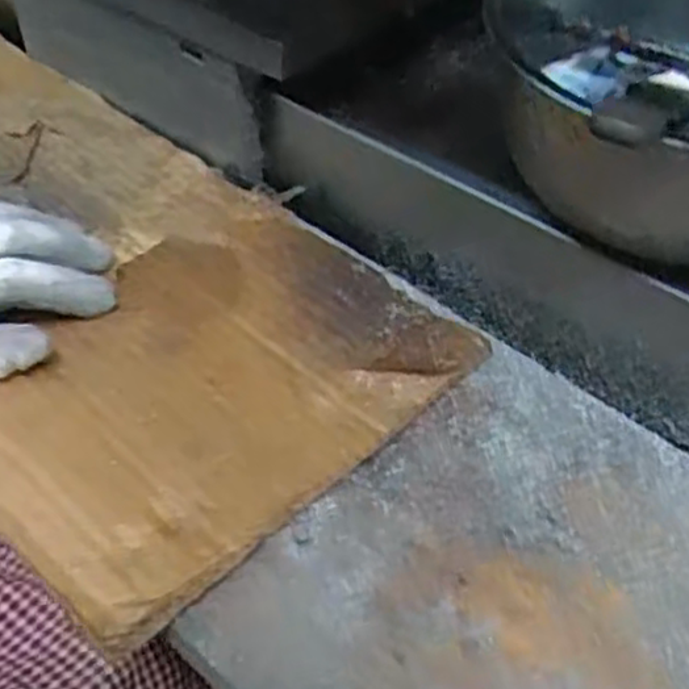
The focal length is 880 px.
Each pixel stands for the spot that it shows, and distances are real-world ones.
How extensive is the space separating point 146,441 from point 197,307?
79 millimetres

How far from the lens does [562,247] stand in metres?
0.395

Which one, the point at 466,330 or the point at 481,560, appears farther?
the point at 466,330

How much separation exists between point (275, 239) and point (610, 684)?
0.265 metres

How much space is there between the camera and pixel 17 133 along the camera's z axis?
0.524m

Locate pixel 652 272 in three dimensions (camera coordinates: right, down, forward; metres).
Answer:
(0.129, -0.030, 0.367)

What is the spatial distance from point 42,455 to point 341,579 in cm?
13.4

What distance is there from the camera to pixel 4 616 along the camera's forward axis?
50.7 cm

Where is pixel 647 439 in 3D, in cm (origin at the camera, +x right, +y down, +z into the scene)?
(13.0, 4.1, 37.9)

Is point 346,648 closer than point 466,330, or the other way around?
point 346,648

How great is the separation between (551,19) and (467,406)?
0.194m

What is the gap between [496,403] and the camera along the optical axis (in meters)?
0.393

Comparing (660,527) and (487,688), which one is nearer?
(487,688)

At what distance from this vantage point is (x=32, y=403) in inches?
14.96

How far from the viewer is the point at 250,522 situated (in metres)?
0.335

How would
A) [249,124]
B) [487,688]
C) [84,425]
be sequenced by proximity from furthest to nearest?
[249,124], [84,425], [487,688]

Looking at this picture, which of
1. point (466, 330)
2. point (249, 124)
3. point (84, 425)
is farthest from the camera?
point (249, 124)

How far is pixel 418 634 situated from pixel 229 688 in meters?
0.069

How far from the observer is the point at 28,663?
0.490 m

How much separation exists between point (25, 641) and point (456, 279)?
0.316 metres

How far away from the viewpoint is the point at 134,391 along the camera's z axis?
38.2cm

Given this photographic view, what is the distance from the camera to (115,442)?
0.364 m

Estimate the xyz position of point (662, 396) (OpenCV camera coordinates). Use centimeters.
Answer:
(14.3, 2.3, 39.7)
